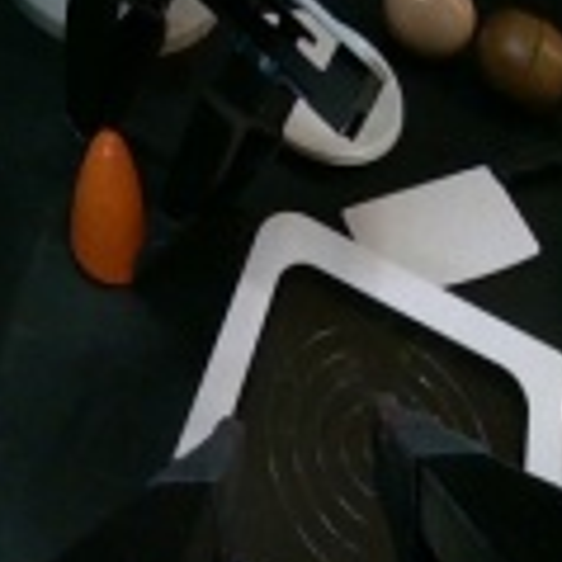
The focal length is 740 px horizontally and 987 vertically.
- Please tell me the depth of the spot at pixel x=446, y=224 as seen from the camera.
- Roughly 394 mm.
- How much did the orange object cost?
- The photo can't show what it cost.
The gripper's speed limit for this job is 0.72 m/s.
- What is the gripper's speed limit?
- The gripper's speed limit is 0.72 m/s.
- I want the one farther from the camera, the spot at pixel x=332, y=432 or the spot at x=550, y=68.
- The spot at x=550, y=68.
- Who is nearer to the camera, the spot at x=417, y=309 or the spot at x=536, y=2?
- The spot at x=417, y=309.
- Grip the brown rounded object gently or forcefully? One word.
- Gently
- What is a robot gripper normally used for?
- Grasping and moving objects
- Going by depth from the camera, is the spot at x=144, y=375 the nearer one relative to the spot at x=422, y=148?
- Yes.
